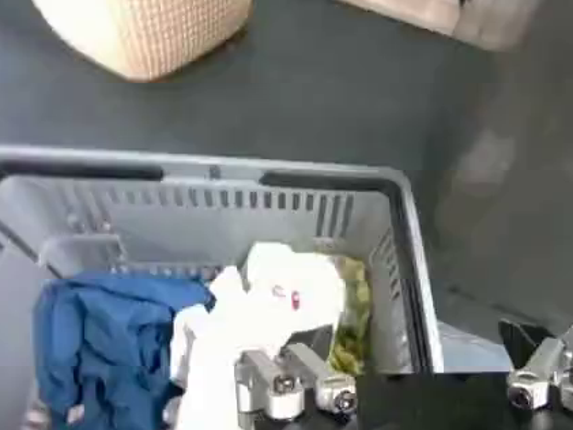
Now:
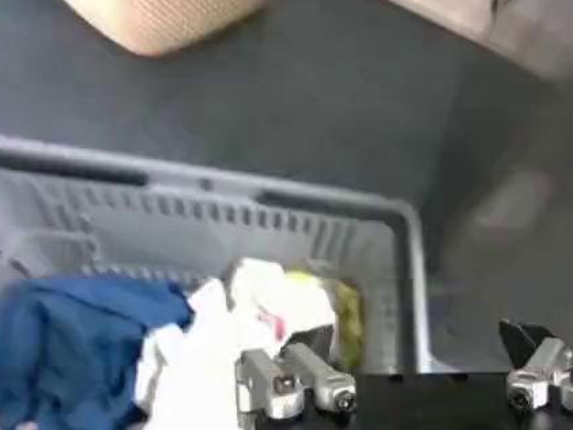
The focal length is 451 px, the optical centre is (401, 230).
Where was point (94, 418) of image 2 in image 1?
[135, 397]
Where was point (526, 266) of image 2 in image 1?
[510, 208]
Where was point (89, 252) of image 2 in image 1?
[115, 252]
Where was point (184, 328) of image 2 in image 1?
[208, 310]
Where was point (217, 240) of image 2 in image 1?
[229, 227]
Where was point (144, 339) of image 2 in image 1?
[174, 320]
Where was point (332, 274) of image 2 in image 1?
[337, 249]
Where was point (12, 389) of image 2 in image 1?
[60, 377]
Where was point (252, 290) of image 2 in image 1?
[266, 271]
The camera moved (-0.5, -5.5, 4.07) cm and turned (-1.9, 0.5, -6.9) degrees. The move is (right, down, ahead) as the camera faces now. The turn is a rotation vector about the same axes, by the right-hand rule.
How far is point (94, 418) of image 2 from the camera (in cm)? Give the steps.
In image 1: (135, 397)
Lens distortion: small
Corrected for the turn = (135, 397) rotated by (1.9, -0.5, 6.9) degrees = (115, 348)
Parallax in y = 348 − 418 = -70 px
Pixels from centre = 348 − 230 = 118 px
Depth = (focal length × move down − pixels from centre × move ahead) / parallax = (451 × (-5.5) − 118 × 4.07) / (-70) = (-2480.5 − 480.26) / (-70) = -2960.76 / (-70) = 42.3 cm
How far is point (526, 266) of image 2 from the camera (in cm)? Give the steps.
In image 1: (510, 208)
Lens distortion: small
Corrected for the turn = (510, 208) rotated by (1.9, -0.5, 6.9) degrees = (509, 206)
Parallax in y = 206 − 266 = -60 px
Pixels from centre = 206 − 230 = -24 px
Depth = (focal length × move down − pixels from centre × move ahead) / parallax = (451 × (-5.5) − (-24) × 4.07) / (-60) = (-2480.5 − (-97.68)) / (-60) = -2382.82 / (-60) = 39.7 cm
